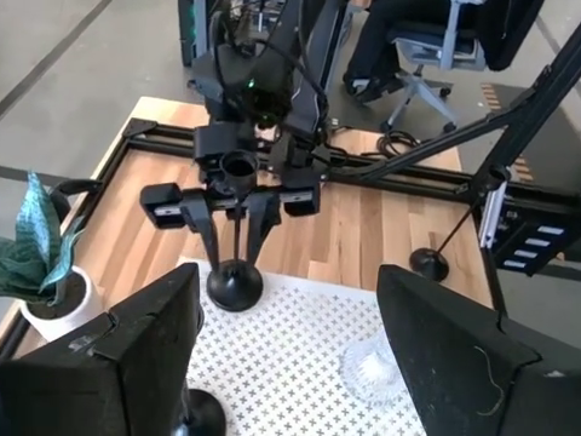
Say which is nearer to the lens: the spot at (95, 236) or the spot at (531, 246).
The spot at (95, 236)
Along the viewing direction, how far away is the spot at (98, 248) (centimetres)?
Approx. 65.5 centimetres
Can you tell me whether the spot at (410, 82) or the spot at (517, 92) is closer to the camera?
The spot at (410, 82)
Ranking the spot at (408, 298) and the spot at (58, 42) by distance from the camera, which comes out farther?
The spot at (58, 42)
